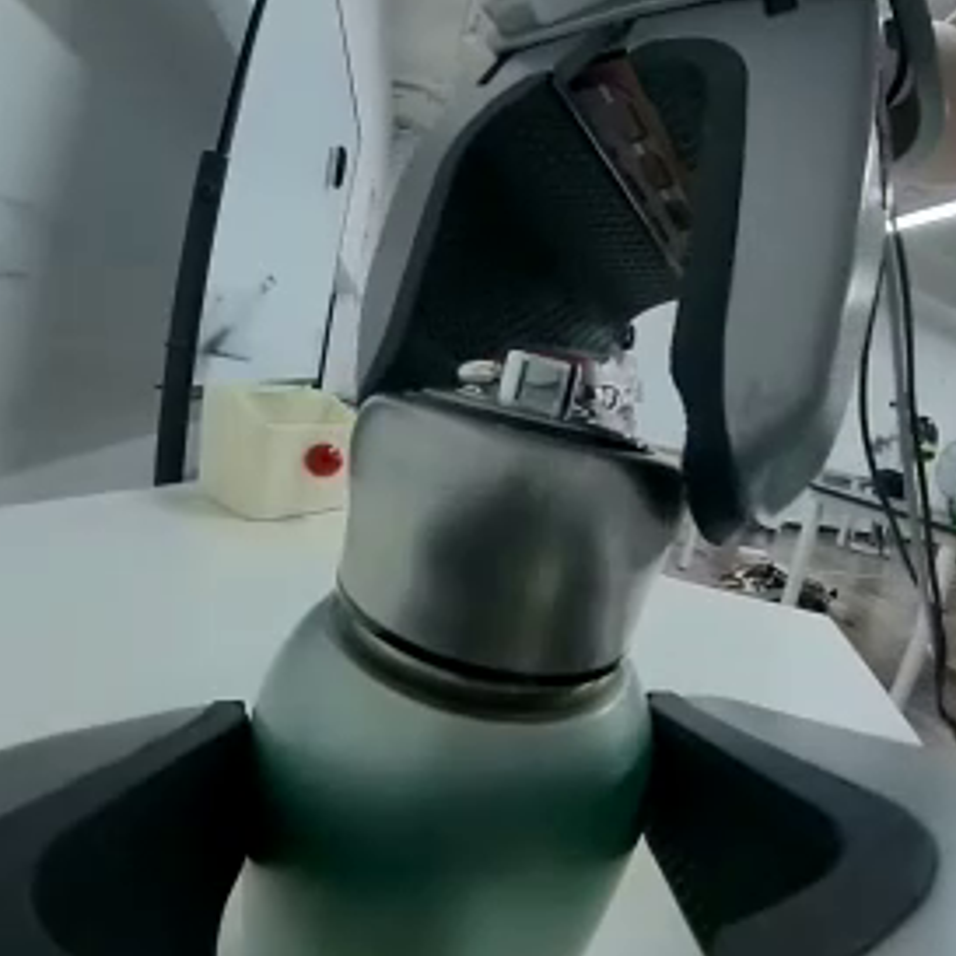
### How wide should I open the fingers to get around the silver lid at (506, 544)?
4.9 cm

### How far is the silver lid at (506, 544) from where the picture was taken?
7.1 cm

